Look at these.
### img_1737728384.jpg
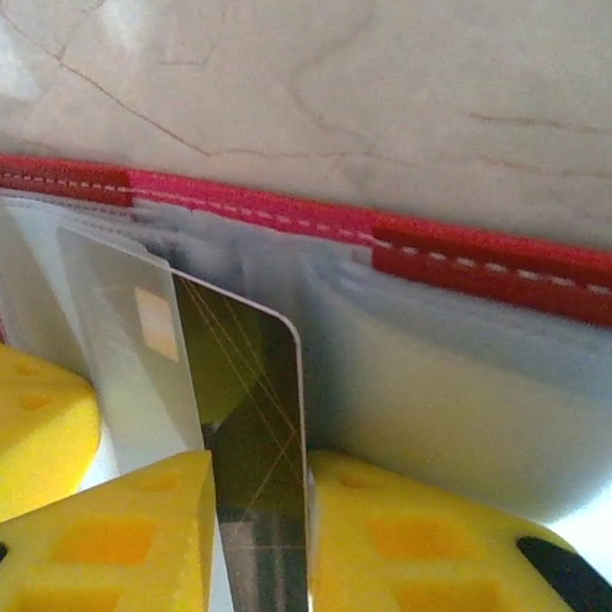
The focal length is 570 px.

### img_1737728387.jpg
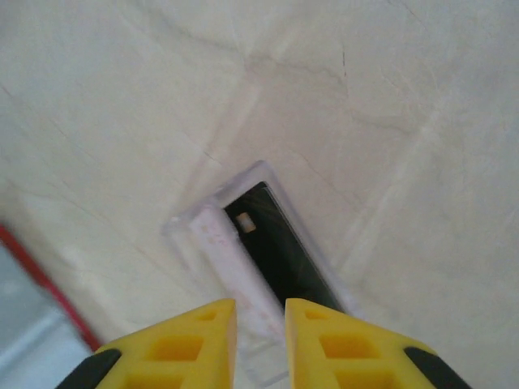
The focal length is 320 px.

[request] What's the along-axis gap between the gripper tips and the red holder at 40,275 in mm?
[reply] 99 mm
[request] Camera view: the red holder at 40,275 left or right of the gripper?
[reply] Left
